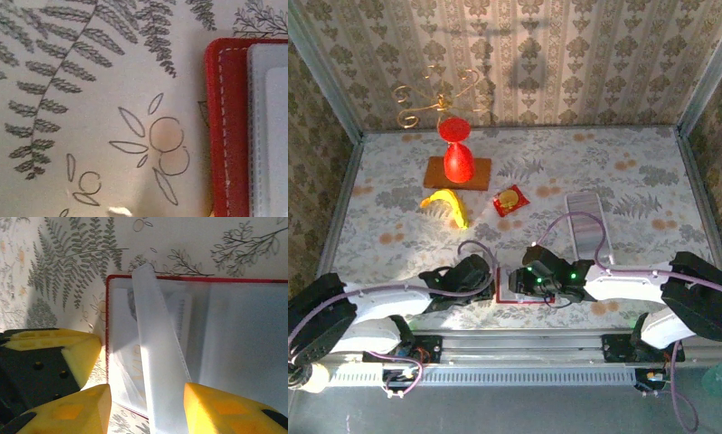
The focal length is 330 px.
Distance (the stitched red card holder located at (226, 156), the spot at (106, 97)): 1.5 inches
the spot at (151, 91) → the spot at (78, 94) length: 0.8 inches
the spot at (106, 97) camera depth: 3.4 inches
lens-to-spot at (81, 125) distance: 3.3 inches
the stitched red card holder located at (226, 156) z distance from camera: 3.6 inches
